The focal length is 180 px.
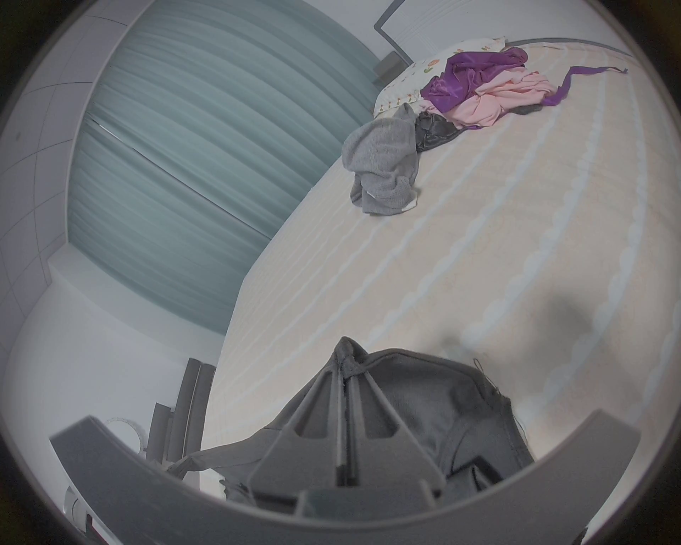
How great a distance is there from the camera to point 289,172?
4.232 feet

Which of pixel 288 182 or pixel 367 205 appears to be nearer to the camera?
pixel 367 205

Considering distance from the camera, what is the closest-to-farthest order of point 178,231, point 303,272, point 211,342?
1. point 303,272
2. point 178,231
3. point 211,342

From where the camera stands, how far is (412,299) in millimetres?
198

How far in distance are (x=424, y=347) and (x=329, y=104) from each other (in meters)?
1.573

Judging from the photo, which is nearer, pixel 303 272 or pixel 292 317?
pixel 292 317

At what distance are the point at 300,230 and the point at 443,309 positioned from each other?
2.156ft

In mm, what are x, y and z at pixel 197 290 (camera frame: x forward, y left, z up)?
(1737, 1592, -201)

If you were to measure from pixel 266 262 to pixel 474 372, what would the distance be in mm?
990

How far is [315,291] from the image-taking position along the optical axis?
1.224 ft

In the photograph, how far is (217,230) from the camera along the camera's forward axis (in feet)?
4.668

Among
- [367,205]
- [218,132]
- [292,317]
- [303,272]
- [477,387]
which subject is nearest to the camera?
[477,387]

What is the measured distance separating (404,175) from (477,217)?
0.168 metres

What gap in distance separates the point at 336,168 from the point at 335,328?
2.838 feet

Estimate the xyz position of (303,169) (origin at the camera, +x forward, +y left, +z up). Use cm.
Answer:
(129.4, 28.3, 79.9)

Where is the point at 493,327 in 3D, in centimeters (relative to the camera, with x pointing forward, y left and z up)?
(12.2, -12.7, -4.5)

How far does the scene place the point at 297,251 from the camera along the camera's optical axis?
0.615m

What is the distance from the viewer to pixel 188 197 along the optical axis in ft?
3.905

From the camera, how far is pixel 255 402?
0.335 metres

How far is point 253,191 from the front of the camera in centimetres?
130.7

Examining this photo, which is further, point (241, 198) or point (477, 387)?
point (241, 198)

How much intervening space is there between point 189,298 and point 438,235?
2.462 metres

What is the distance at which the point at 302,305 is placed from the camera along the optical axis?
0.386m
